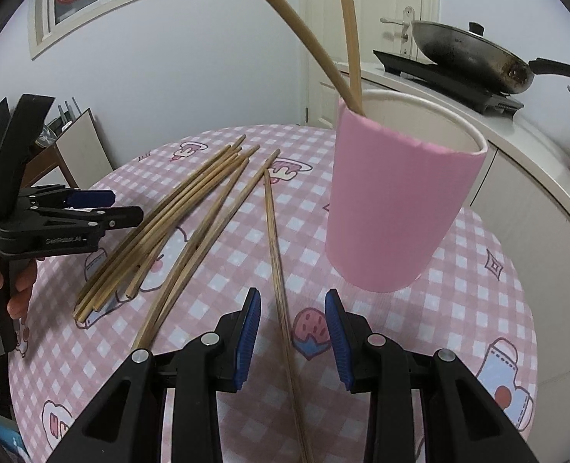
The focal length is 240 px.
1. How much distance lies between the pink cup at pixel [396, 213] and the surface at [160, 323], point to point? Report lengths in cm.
Estimated: 15.8 cm.
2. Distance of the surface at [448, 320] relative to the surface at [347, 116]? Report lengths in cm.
It's about 14.4 cm.
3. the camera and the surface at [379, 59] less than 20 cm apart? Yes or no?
no
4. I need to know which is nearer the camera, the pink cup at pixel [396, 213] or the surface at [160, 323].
It looks like the pink cup at pixel [396, 213] is nearer.
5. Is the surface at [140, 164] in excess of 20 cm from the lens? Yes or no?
yes
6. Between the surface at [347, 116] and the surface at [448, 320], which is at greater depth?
The surface at [448, 320] is farther.
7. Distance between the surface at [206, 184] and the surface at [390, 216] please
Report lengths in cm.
They're about 18.7 cm apart.
